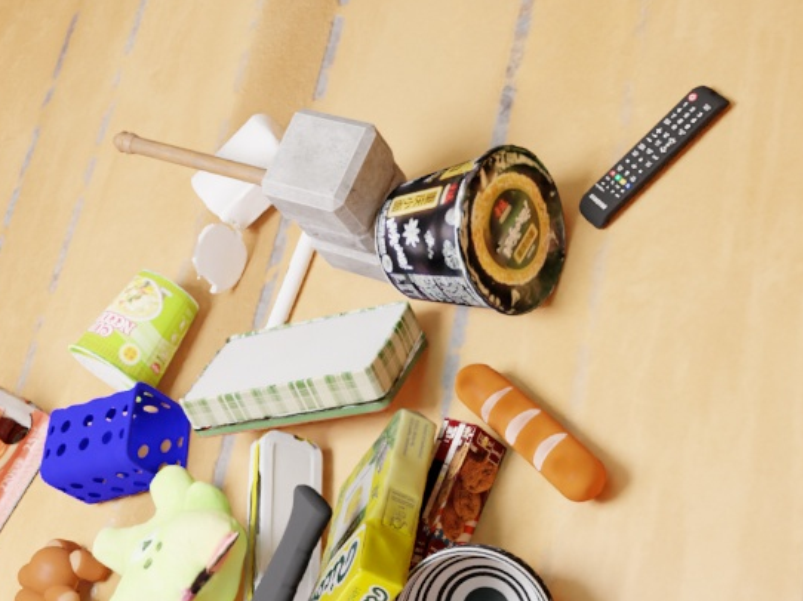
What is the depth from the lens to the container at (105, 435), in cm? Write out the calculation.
Edges: (44, 444), (188, 444)
Actual span across the line of sight ≈ 13.8 cm
Apparent span = 188 - 44 = 144 px
Focal length ≈ 1360 px
Distance = focal length * actual span / apparent span = 1360 * 13.8 / 144 = 130.3 cm
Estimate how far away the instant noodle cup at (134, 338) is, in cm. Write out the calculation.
Edges: (182, 287), (101, 380)
Actual span across the line of sight ≈ 12.1 cm
Apparent span = sqrt((182 - 101)^2 + (380 - 287)^2) = 123 px
Distance = focal length * actual span / apparent span = 1360 * 12.1 / 123 = 133.8 cm
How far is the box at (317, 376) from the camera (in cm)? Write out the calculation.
Edges: (182, 398), (421, 350)
Actual span across the line of sight ≈ 21.4 cm
Apparent span = sqrt((421 - 182)^2 + (398 - 350)^2) = 244 px
Distance = focal length * actual span / apparent span = 1360 * 21.4 / 244 = 119.3 cm
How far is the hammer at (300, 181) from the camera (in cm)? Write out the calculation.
Edges: (117, 133), (383, 275)
Actual span across the line of sight ≈ 27.6 cm
Apparent span = sqrt((383 - 117)^2 + (275 - 133)^2) = 302 px
Distance = focal length * actual span / apparent span = 1360 * 27.6 / 302 = 124.3 cm
